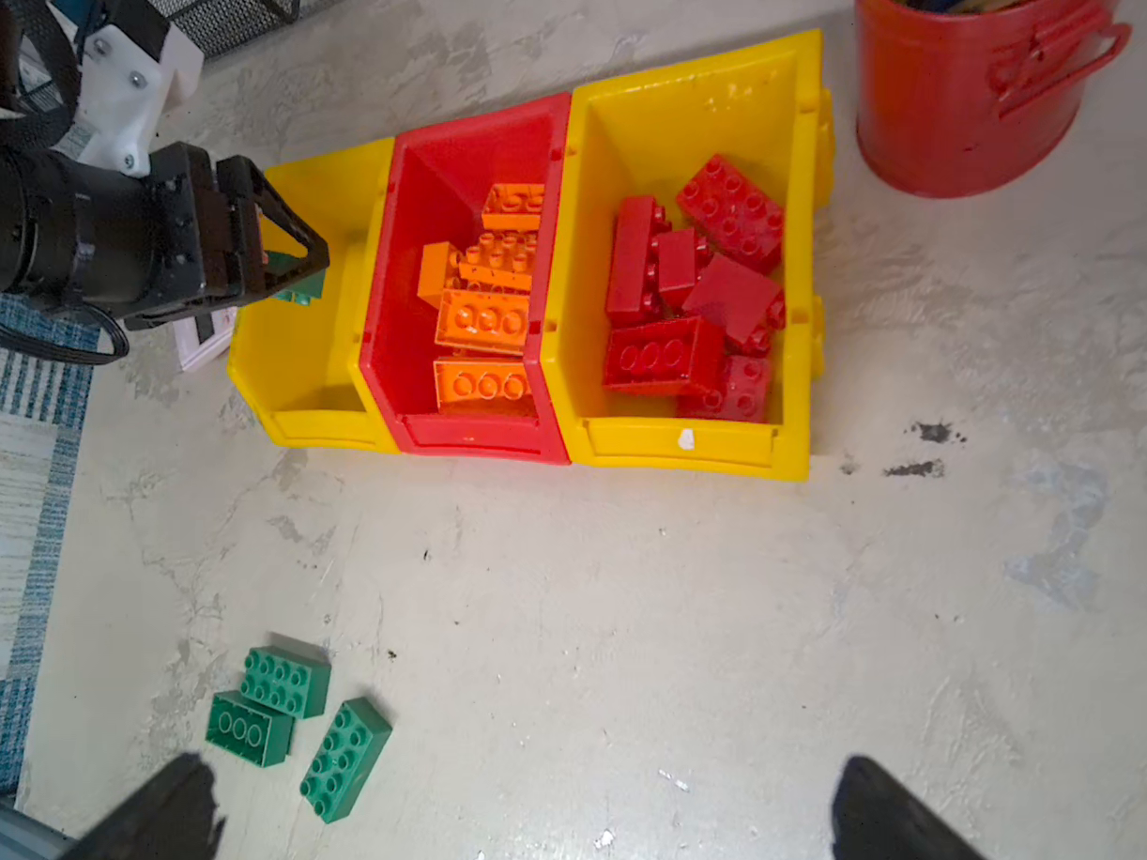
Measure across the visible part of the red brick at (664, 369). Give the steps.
Real size ≈ 3.8 cm
Edge pixels: (662, 396), (668, 321)
Size in pixels = √((668 − 662)² + (396 − 321)²) = 75 px
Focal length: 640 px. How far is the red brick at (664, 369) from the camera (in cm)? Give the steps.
Distance = focal length × real size / size in pixels = 640 × 3.8 / 75 = 32.4 cm
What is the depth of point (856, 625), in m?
0.296
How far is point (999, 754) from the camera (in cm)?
26.3
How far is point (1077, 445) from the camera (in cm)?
26.9
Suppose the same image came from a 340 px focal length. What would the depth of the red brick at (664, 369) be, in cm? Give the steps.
Distance = focal length × real size / size in pixels = 340 × 3.8 / 75 = 17.2 cm
